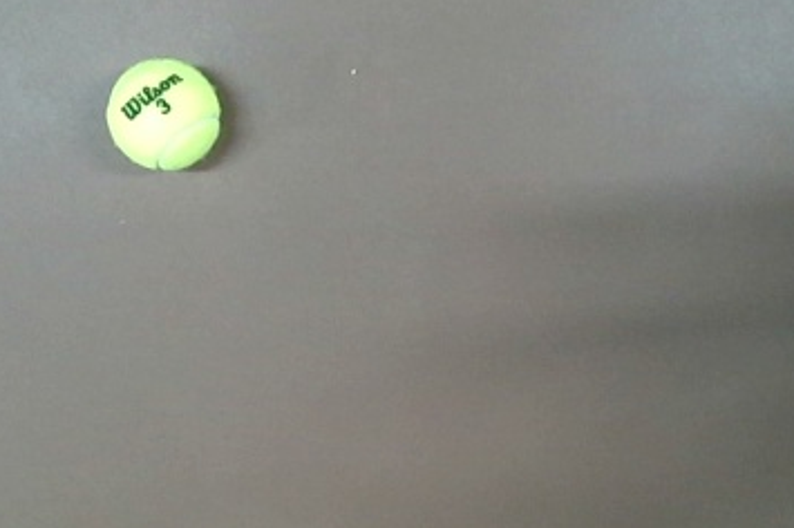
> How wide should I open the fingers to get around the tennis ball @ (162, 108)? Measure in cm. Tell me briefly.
To grasp the tennis ball @ (162, 108), the gripper must open about 6.8 cm.
